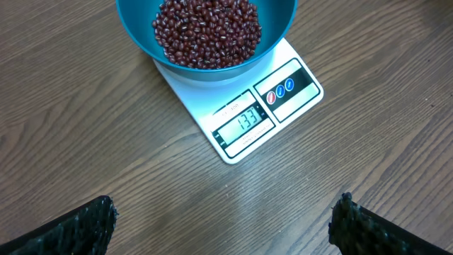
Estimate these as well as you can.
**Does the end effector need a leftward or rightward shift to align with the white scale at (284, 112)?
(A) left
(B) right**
B

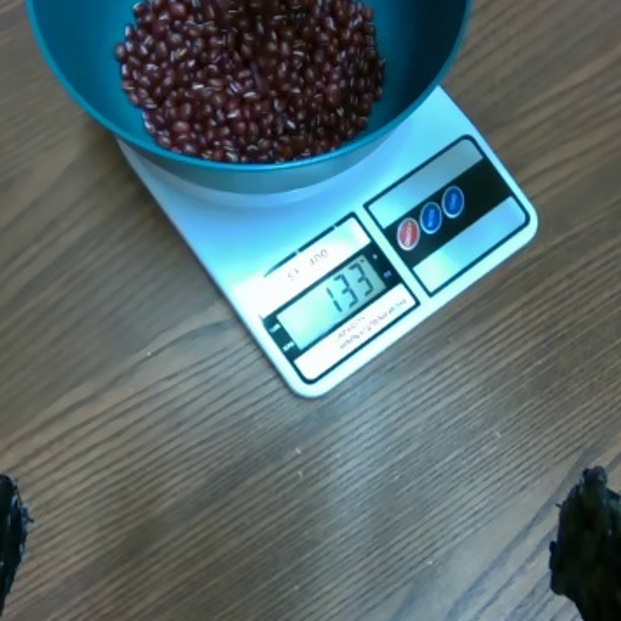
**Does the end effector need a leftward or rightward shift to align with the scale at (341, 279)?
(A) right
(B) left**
A

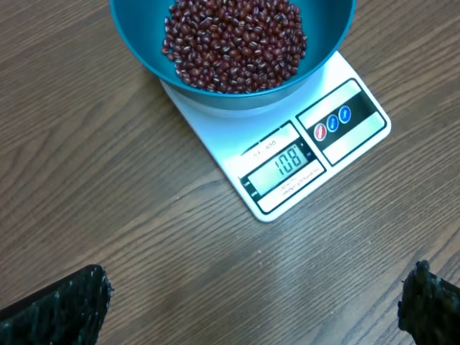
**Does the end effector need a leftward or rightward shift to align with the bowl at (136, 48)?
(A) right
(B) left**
B

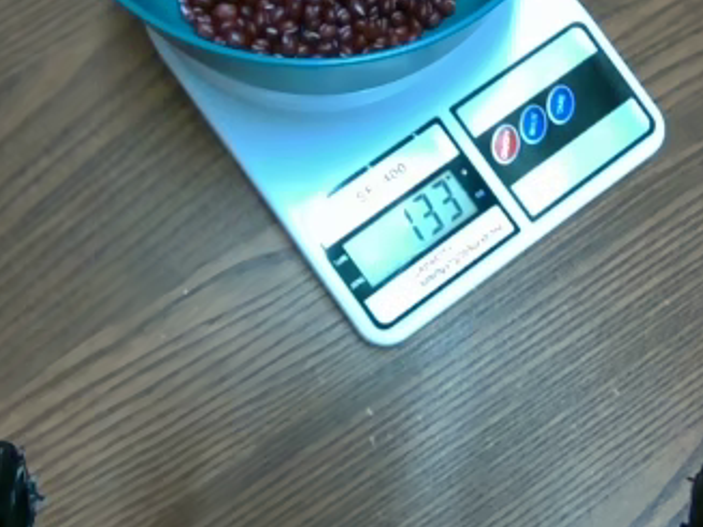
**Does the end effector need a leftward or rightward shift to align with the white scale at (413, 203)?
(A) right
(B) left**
A

